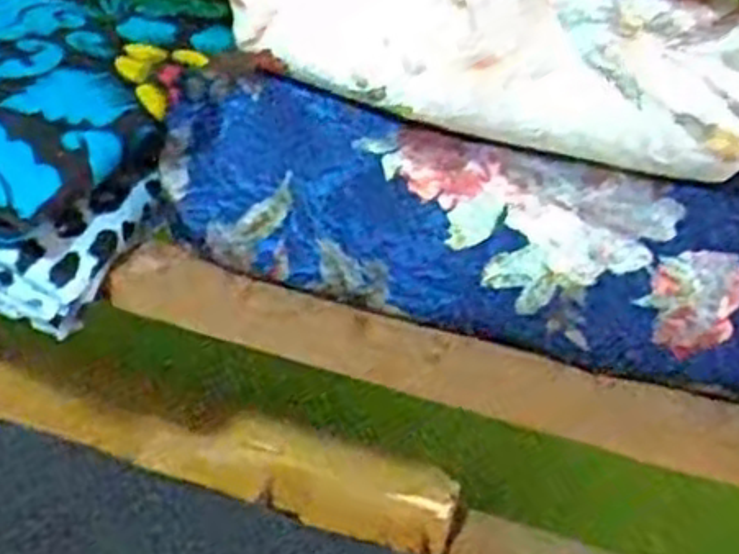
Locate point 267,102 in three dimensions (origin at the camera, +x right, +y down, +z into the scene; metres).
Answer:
(-0.046, -0.080, 0.471)

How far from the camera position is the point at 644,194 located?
45.2 cm

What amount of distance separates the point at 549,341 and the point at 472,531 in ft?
0.96

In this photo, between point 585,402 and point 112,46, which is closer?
point 585,402

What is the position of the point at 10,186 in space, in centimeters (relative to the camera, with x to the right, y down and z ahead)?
(-15.7, -4.0, 44.5)

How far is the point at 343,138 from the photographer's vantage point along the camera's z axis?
1.514ft

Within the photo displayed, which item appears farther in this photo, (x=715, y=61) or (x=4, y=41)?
(x=4, y=41)

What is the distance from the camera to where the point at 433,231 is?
45.7 cm

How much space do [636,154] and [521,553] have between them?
0.37m

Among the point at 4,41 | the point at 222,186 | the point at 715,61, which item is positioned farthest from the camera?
the point at 4,41

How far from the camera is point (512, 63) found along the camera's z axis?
430 millimetres

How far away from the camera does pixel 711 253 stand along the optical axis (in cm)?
43.6

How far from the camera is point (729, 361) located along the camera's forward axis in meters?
0.44

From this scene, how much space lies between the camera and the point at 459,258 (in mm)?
456

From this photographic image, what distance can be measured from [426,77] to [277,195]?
0.09 meters

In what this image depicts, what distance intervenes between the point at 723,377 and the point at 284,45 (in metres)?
0.23

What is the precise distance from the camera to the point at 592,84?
1.386 ft

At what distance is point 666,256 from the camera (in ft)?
1.44

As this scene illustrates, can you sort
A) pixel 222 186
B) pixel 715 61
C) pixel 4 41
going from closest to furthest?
pixel 715 61 < pixel 222 186 < pixel 4 41

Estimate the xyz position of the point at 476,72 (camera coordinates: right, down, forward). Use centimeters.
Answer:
(4.4, -8.5, 43.8)

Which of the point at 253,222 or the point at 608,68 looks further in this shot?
the point at 253,222

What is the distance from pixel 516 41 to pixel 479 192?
0.07 meters

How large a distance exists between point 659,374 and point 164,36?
1.095 feet
